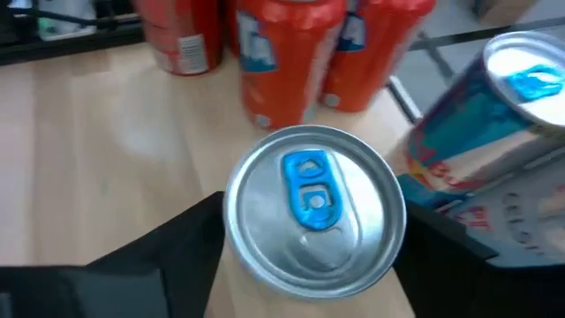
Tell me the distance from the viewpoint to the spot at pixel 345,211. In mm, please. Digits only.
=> 86
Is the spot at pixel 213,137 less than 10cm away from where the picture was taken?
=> nope
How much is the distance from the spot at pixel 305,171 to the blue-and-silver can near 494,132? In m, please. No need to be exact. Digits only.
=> 0.09
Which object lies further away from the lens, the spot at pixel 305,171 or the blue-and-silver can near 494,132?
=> blue-and-silver can near 494,132
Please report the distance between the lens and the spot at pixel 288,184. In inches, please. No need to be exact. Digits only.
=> 3
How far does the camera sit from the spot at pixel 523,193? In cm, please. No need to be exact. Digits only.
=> 12
